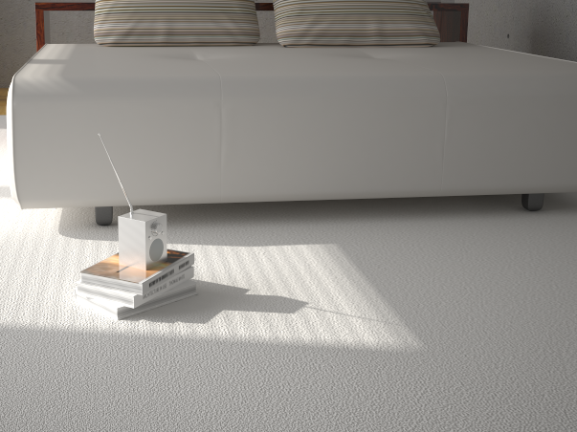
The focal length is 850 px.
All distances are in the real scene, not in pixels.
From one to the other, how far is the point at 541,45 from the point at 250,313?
11.0 feet

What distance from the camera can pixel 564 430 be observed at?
166 cm

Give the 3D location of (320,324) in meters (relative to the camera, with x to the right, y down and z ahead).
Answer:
(0.08, 0.26, 2.11)

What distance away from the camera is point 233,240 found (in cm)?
275

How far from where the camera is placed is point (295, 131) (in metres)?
2.82

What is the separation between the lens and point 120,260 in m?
2.20

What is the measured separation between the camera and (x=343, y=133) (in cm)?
286

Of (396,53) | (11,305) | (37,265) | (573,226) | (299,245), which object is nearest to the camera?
(11,305)

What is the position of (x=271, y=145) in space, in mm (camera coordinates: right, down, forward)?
(-58, -235, 2818)

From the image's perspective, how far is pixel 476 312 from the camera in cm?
222

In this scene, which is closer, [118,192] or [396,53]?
[118,192]

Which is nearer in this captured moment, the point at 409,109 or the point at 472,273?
the point at 472,273

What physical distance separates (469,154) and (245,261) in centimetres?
93

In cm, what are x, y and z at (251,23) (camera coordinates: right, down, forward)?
(-18, -92, 399)

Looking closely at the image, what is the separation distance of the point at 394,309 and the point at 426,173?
0.86 meters

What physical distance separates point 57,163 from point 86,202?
0.16 metres

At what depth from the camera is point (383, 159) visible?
291cm

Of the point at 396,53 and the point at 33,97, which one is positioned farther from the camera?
the point at 396,53

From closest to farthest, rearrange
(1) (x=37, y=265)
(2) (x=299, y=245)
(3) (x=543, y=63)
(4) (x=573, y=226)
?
(1) (x=37, y=265) → (2) (x=299, y=245) → (4) (x=573, y=226) → (3) (x=543, y=63)

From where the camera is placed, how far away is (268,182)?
285cm

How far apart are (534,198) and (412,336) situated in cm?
130

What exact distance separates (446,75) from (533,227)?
1.98 feet

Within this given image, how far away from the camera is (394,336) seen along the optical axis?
6.74 ft
